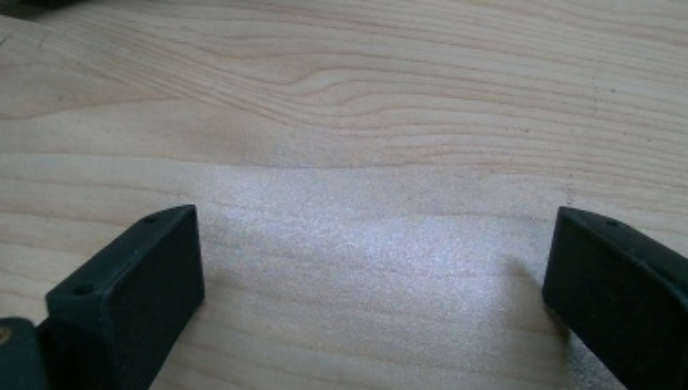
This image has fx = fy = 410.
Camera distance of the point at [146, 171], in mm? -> 90mm
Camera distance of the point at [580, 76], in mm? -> 107mm
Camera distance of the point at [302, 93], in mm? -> 101mm
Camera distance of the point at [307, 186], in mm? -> 90mm
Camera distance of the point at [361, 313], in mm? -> 79mm
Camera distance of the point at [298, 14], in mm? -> 116mm
